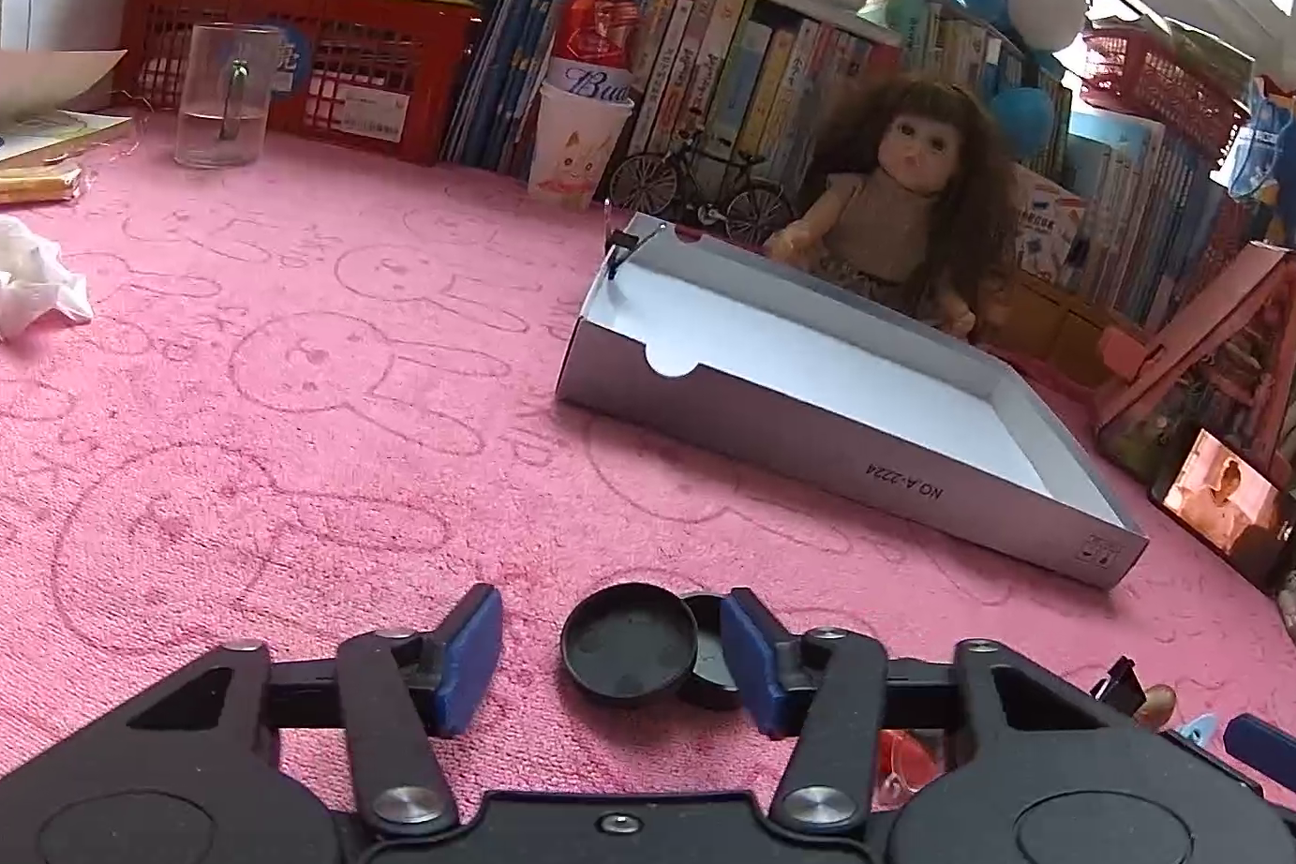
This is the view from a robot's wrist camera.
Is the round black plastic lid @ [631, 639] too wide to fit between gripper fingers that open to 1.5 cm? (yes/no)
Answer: yes
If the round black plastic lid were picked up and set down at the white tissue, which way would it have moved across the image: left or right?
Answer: left
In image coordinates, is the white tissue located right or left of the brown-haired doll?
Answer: left
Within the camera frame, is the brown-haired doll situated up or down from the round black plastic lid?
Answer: up
